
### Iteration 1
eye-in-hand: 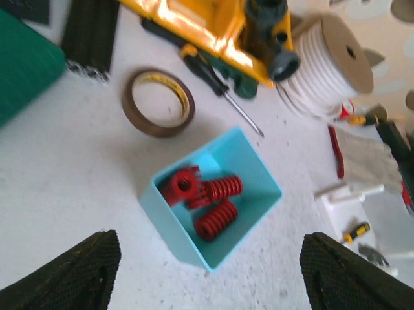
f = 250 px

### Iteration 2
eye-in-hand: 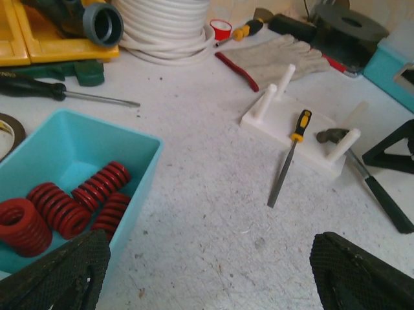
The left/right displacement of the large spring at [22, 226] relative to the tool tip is 14.0 centimetres to the left.
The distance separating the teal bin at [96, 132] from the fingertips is 20.2 centimetres.

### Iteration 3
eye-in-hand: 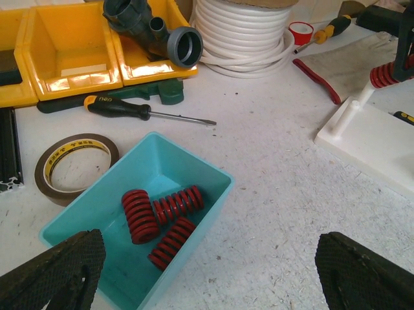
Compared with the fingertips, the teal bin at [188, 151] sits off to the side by 2.6 centimetres to the left.

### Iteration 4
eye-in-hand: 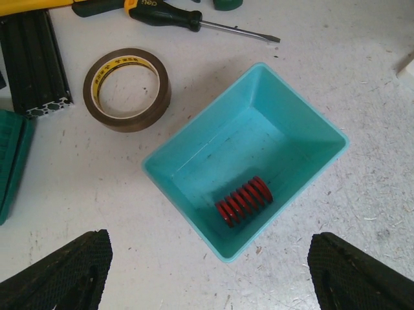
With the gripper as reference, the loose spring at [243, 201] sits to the right.
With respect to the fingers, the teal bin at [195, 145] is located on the left.
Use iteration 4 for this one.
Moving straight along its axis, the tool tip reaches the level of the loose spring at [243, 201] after 12.6 centimetres.
